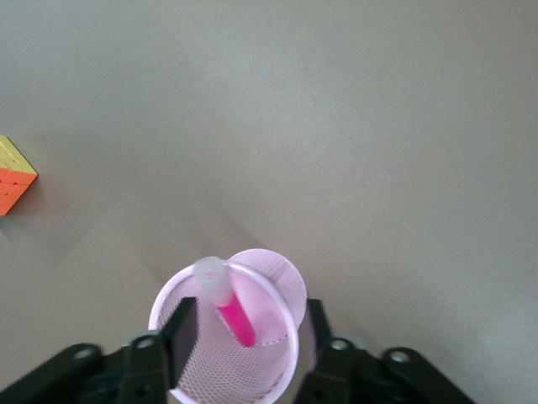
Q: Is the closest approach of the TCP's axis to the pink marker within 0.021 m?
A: No
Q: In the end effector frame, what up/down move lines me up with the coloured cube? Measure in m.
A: up: 0.079
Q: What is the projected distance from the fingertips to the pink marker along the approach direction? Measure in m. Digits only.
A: 0.012
